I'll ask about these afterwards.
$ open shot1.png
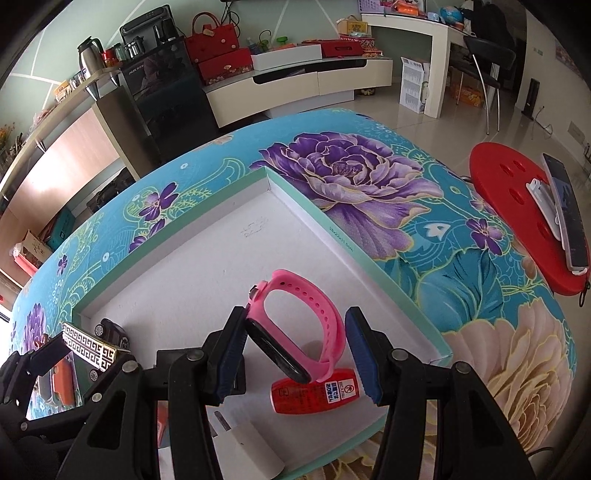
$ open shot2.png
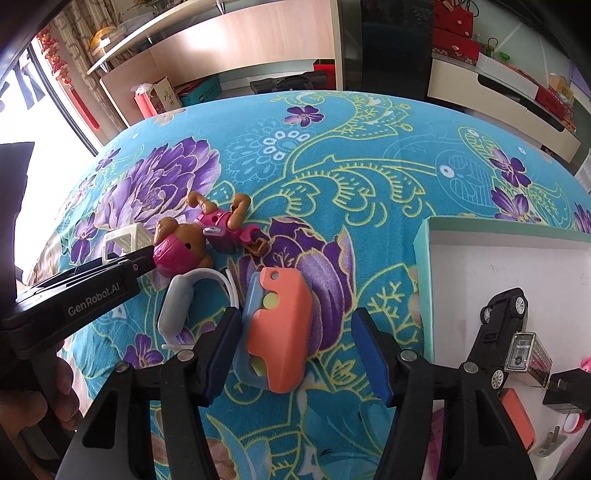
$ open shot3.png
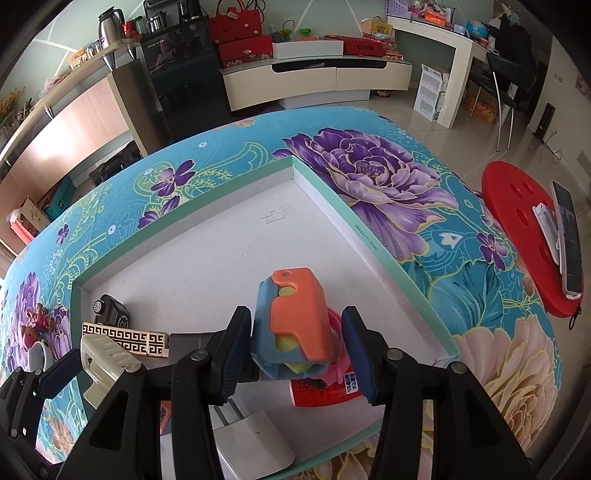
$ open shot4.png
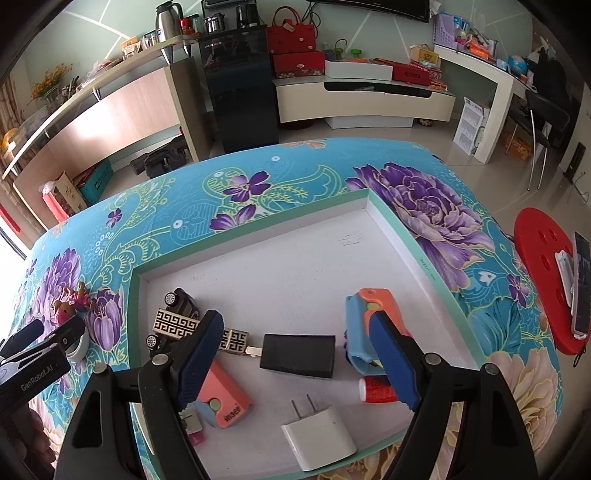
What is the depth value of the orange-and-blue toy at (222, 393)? about 0.143 m
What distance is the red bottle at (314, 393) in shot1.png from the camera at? about 0.114 m
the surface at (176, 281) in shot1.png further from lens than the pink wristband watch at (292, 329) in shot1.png yes
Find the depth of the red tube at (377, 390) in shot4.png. about 0.137 m
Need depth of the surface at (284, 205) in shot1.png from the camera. about 0.224 m
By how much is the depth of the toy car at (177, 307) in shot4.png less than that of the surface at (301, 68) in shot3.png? 0.772 m
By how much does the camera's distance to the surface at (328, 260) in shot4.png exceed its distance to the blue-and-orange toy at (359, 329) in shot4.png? about 0.089 m
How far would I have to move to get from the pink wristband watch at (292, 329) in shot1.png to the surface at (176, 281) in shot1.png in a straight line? about 0.122 m
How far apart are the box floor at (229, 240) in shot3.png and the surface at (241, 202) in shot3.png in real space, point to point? about 0.046 m
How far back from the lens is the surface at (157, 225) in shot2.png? about 0.132 m
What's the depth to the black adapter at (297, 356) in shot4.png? about 0.141 m
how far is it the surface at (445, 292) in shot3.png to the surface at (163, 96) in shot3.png about 1.272 m
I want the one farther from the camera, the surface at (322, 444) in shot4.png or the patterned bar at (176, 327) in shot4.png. the patterned bar at (176, 327) in shot4.png
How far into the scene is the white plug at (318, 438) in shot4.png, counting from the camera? about 0.117 m
